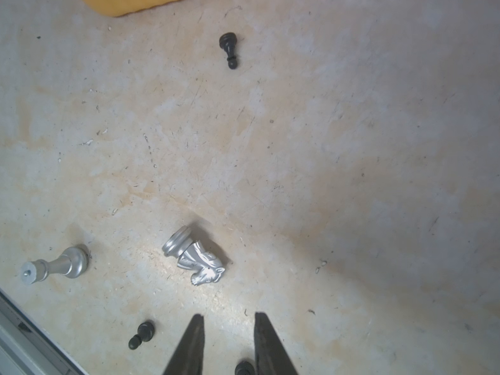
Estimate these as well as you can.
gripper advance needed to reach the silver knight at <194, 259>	6.9 cm.
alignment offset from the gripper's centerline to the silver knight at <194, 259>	3.0 cm left and 3.3 cm down.
